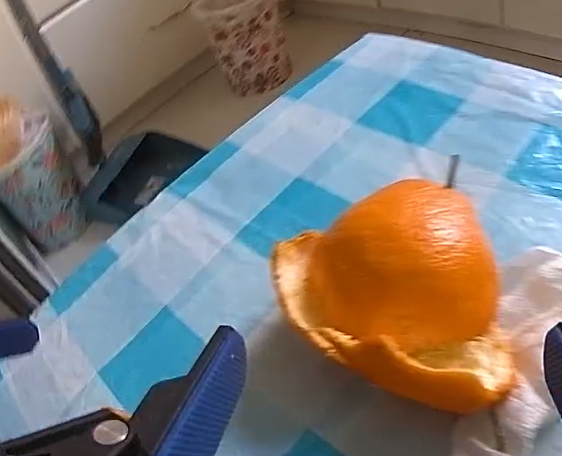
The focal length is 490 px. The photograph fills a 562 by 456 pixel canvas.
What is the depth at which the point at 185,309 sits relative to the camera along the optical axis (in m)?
0.260

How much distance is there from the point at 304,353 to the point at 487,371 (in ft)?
0.294

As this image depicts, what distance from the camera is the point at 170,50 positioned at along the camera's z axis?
1277 millimetres

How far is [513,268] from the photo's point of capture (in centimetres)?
19.4

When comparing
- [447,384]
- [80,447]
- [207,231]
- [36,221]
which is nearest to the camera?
[80,447]

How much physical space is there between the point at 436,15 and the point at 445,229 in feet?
3.657

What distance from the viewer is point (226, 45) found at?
113.9 cm

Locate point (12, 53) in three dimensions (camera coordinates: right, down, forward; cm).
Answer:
(-63.1, -37.1, 93.9)

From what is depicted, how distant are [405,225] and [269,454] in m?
0.113

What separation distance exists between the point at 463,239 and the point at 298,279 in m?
0.071

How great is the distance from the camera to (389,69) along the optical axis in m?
0.350

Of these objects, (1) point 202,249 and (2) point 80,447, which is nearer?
(2) point 80,447

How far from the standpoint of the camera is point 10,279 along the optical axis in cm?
57.3

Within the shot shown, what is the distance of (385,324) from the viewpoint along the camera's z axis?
0.181 m

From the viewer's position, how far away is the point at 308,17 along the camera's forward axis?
4.750 ft

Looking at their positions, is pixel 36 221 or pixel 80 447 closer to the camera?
pixel 80 447

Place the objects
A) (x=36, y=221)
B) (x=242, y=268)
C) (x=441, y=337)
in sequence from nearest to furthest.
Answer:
(x=441, y=337)
(x=242, y=268)
(x=36, y=221)

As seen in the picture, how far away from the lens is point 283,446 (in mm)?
194

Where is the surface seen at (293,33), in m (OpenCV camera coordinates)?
(0.020, -0.585, 1.408)

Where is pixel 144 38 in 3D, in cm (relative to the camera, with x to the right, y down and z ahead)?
(-38.4, -48.9, 120.5)

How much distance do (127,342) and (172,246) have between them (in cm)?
6.6

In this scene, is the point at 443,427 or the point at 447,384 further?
the point at 443,427
